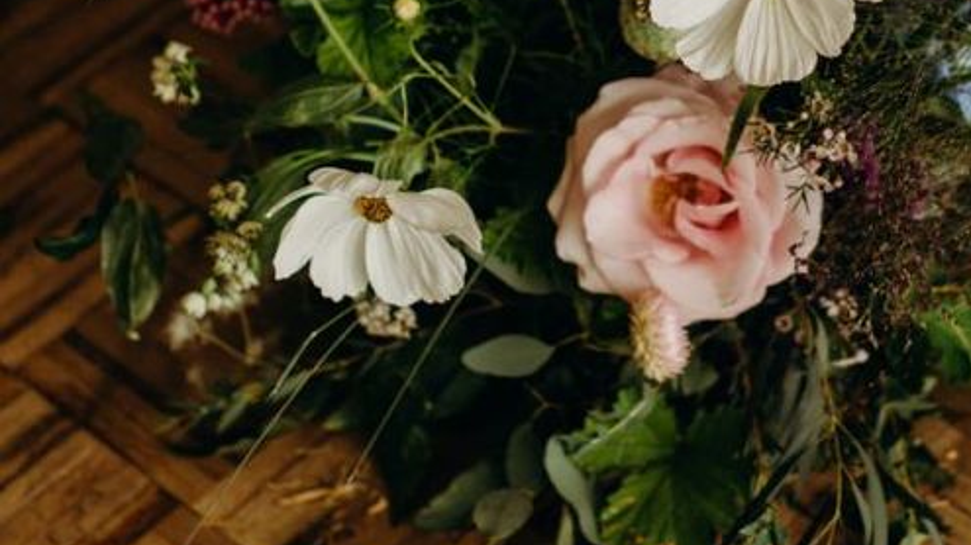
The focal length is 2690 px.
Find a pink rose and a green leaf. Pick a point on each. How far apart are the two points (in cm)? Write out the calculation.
Pink rose: at (675, 200), depth ≈ 91.3 cm
Green leaf: at (683, 498), depth ≈ 95.8 cm
Offset in the image plane ≈ 11.0 cm
Depth offset = 95.8 - 91.3 = 4.5 cm
Straight-line distance = √(offset in the image plane² + depth offset²) = √(11.0² + 4.5²) = 11.9 cm
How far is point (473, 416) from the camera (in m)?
1.051
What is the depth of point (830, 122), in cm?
89.9
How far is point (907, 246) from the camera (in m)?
0.916
